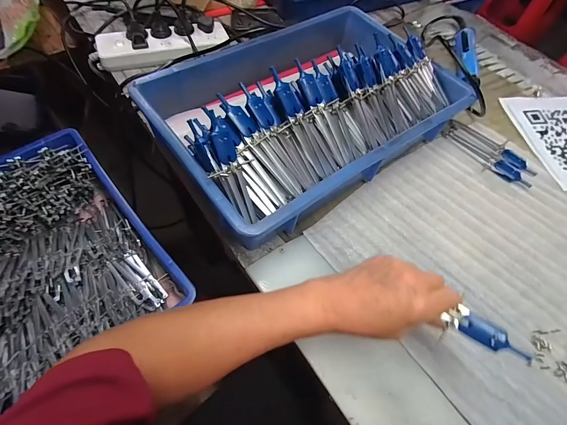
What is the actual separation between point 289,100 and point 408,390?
331 mm

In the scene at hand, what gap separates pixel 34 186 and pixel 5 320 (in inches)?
8.30

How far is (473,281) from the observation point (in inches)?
15.29

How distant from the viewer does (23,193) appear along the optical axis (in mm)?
507

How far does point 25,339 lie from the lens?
1.390 feet

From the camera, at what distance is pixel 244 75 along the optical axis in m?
0.534

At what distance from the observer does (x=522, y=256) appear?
16.43 inches

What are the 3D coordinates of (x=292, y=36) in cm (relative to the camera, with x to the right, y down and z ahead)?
(1.5, -30.1, 52.9)

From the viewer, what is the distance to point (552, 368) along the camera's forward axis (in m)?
0.344

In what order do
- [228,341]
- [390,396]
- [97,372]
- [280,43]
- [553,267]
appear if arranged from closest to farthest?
[97,372], [228,341], [390,396], [553,267], [280,43]

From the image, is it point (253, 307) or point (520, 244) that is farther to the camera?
point (520, 244)

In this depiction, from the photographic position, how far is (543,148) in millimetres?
539

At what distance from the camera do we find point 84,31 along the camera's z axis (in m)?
0.602

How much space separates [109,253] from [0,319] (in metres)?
0.156

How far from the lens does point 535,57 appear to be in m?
0.684

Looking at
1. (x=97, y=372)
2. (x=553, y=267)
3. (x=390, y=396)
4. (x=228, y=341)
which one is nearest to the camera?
(x=97, y=372)

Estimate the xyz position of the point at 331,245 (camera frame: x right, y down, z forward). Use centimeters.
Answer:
(6.1, 4.2, 39.4)

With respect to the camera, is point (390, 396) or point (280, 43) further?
point (280, 43)

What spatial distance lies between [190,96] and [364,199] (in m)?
0.311

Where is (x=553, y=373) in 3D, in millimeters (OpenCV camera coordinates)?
(294, 176, 341)

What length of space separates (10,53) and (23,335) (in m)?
0.643

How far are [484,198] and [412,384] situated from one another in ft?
0.988

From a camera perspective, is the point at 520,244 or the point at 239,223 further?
the point at 520,244
